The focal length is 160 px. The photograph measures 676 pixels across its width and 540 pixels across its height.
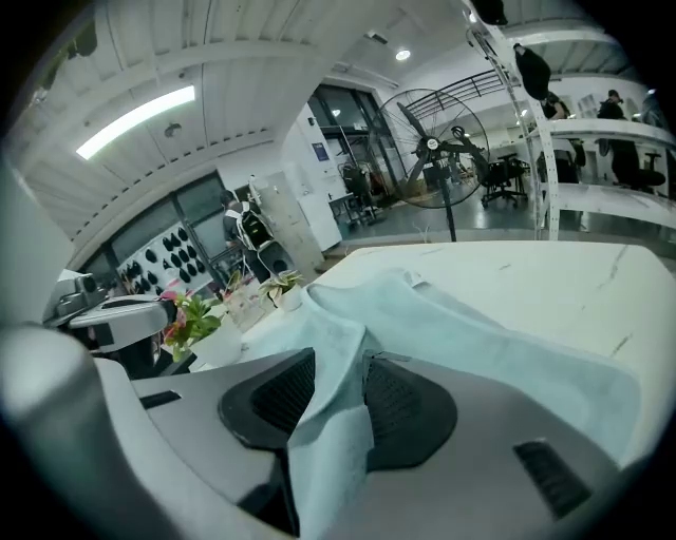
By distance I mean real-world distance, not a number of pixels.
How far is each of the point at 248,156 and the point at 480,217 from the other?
3.66 m

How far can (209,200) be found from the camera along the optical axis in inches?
90.45

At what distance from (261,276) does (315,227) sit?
51.68 inches

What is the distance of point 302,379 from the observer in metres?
0.08

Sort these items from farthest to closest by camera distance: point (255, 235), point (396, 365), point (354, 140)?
point (354, 140), point (255, 235), point (396, 365)

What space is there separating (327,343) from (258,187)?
8.907 feet

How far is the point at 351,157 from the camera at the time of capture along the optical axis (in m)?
3.79

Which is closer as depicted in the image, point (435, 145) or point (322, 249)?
point (435, 145)

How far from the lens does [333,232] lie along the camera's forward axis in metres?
2.91

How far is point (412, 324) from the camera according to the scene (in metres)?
0.17

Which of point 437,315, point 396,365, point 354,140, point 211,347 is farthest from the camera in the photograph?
point 354,140

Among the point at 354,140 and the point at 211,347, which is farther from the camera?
the point at 354,140

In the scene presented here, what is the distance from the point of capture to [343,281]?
0.34 meters

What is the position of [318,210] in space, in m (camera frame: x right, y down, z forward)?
(-0.365, -1.136, 2.720)

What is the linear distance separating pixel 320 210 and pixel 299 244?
73.2cm

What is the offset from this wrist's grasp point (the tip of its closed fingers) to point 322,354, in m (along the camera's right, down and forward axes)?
(-0.013, 0.045, 0.075)

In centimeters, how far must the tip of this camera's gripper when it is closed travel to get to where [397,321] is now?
10.8

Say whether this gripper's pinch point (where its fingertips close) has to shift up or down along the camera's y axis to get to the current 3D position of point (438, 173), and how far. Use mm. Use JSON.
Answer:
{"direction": "up", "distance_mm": 719}

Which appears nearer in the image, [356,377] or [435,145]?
[356,377]

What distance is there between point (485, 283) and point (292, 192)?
2.86m

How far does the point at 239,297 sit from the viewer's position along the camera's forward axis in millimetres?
2266

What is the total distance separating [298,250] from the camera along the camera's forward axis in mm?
2616

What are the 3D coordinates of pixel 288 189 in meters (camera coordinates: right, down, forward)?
(-0.834, -1.416, 2.416)

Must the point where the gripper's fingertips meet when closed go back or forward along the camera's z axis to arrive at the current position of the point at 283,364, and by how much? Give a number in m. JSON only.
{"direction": "back", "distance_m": 0.032}

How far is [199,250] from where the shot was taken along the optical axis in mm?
2285

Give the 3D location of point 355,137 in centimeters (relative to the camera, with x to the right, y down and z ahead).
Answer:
(48.5, -403.0, 385.4)

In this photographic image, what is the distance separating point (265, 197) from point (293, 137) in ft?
5.57
